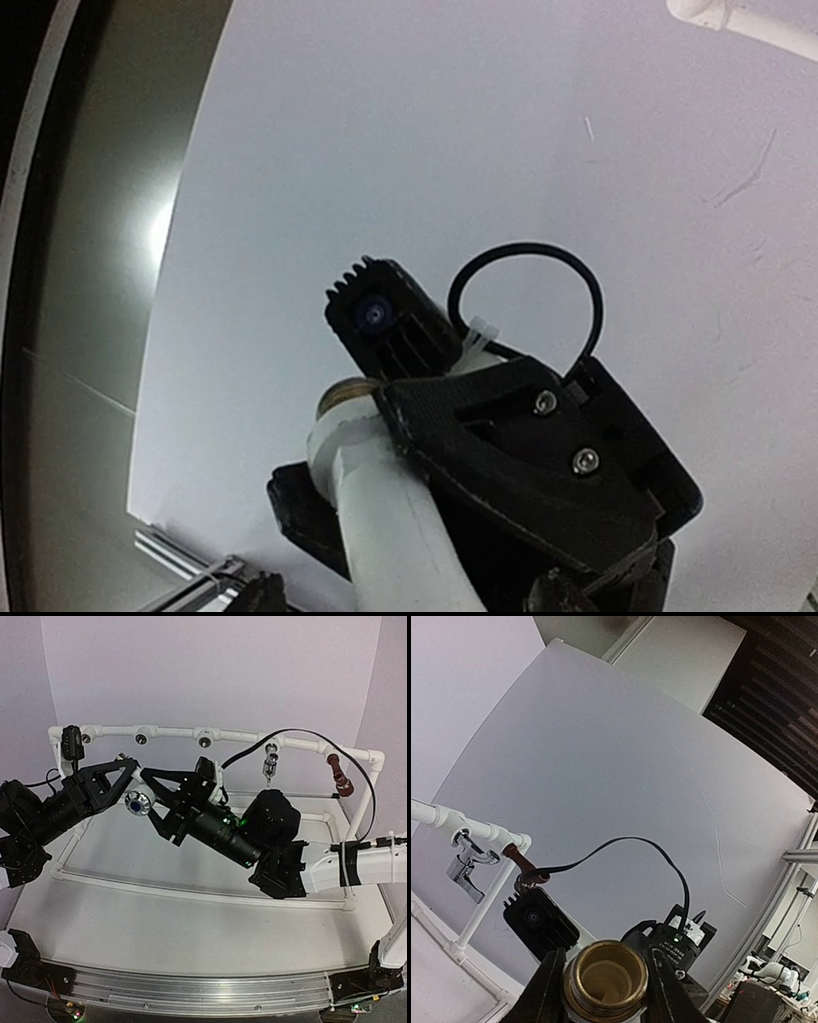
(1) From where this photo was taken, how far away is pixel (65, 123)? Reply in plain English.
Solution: The depth is 128.8 centimeters.
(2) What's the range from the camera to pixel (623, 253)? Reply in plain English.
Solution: It's 55.2 centimeters away.
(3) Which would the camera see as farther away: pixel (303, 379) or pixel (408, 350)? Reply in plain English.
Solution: Probably pixel (303, 379).
